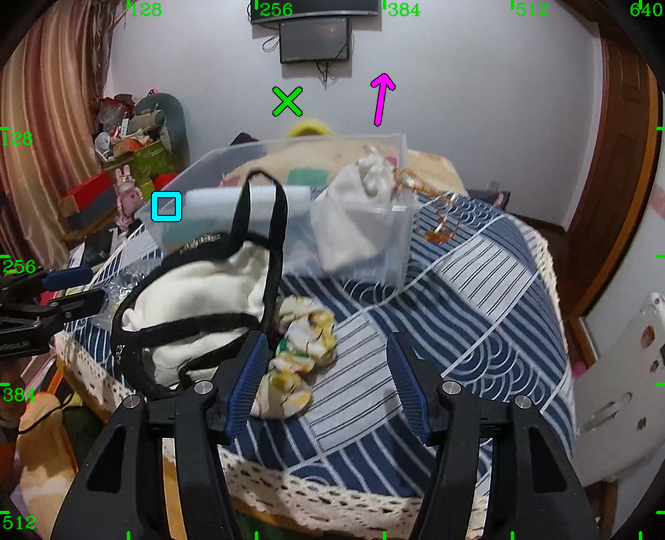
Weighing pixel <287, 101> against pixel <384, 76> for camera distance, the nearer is pixel <384, 76>.
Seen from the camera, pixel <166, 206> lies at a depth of 23.8 centimetres.
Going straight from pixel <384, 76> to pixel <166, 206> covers 146.5 centimetres.
